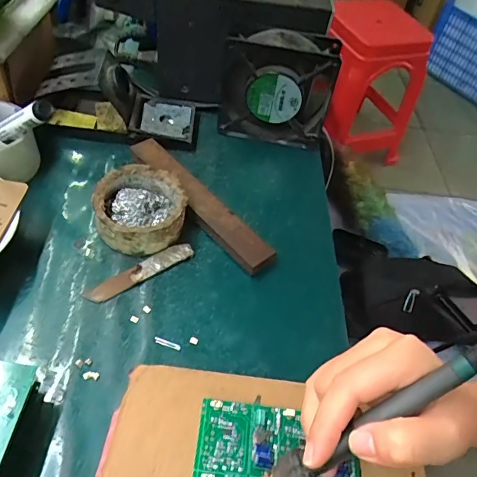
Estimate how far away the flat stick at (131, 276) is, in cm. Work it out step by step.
Endpoints: (87, 299), (191, 246)
True size ≈ 10.3 cm
Size in pixels = √((191 − 87)² + (299 − 246)²) = 117 px
Focal length ≈ 440 px
Distance = focal length × true size / size in pixels = 440 × 10.3 / 117 = 38.7 cm
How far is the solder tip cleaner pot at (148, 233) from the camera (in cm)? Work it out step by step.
Endpoints: (91, 203), (187, 203)
True size ≈ 9.1 cm
Size in pixels = 187 − 91 = 96 px
Distance = focal length × true size / size in pixels = 440 × 9.1 / 96 = 41.7 cm
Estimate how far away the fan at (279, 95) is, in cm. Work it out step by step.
Endpoints: (220, 86), (334, 86)
True size ≈ 12.7 cm
Size in pixels = 334 − 220 = 114 px
Distance = focal length × true size / size in pixels = 440 × 12.7 / 114 = 49.0 cm
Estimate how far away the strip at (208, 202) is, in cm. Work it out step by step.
Endpoints: (133, 144), (266, 265)
True size ≈ 18.0 cm
Size in pixels = √((266 − 133)² + (265 − 144)²) = 180 px
Distance = focal length × true size / size in pixels = 440 × 18.0 / 180 = 44.0 cm
